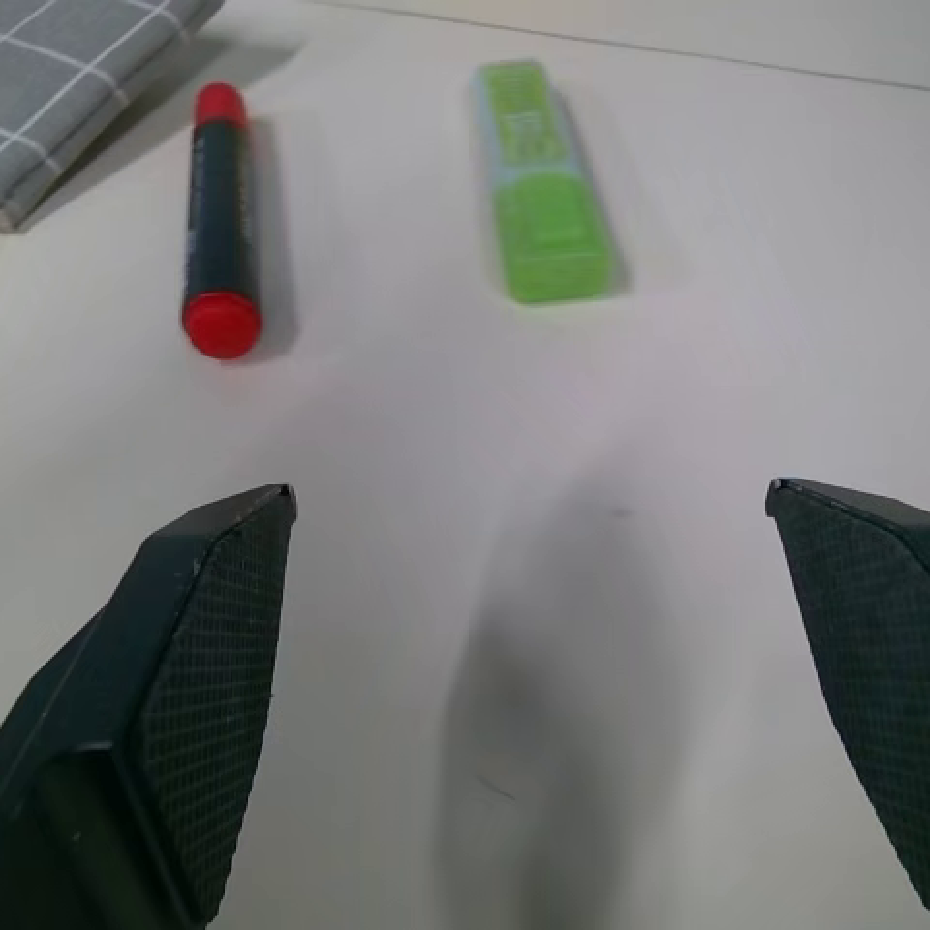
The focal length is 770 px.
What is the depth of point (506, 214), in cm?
19.9
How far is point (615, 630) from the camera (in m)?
0.140
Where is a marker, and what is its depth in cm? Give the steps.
Location: (221, 217)
Edge pixels: (188, 220), (250, 220)
Apparent size = 250 - 188 = 62 px
Physical size ≈ 1.6 cm
Distance = focal length · physical size / apparent size = 770 · 1.6 / 62 = 19.9 cm
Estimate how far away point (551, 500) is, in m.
0.160
